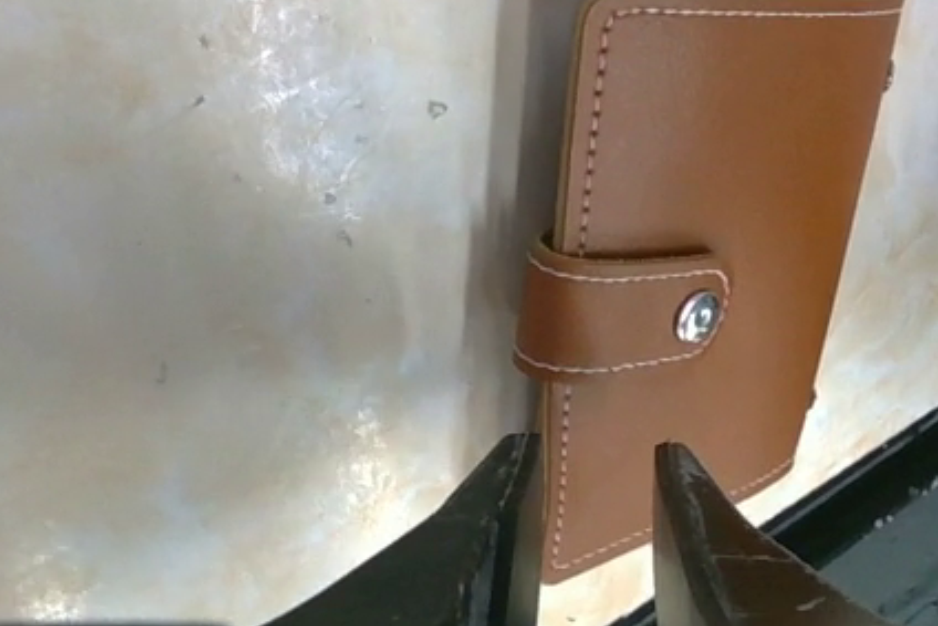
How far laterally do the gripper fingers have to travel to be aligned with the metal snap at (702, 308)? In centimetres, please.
Right 1.9 centimetres
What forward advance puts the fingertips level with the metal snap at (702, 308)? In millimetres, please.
30 millimetres
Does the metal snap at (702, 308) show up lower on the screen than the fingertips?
No
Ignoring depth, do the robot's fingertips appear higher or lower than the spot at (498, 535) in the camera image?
Higher
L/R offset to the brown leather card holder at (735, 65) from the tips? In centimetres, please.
Right 2.3 centimetres
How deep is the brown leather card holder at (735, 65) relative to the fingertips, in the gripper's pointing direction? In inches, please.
2.0 inches
